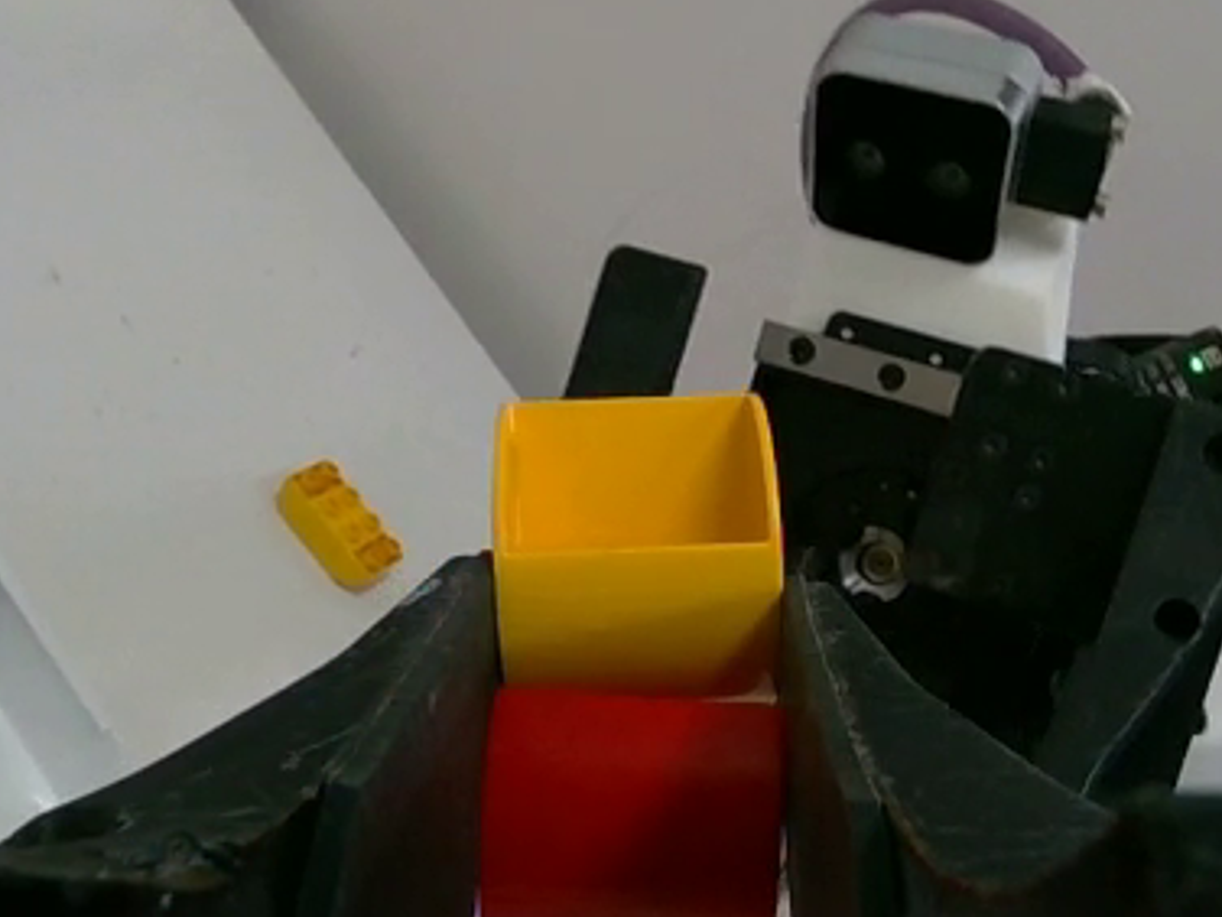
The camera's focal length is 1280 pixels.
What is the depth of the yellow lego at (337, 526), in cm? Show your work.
Physical size ≈ 6.4 cm
Edges: (293, 473), (378, 576)
Apparent size = √((378 − 293)² + (576 − 473)²) = 134 px
Depth = focal length × physical size ÷ apparent size = 1280 × 6.4 ÷ 134 = 61.1 cm
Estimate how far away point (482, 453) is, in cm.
77.2
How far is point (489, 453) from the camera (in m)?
0.78
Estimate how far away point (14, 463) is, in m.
0.51
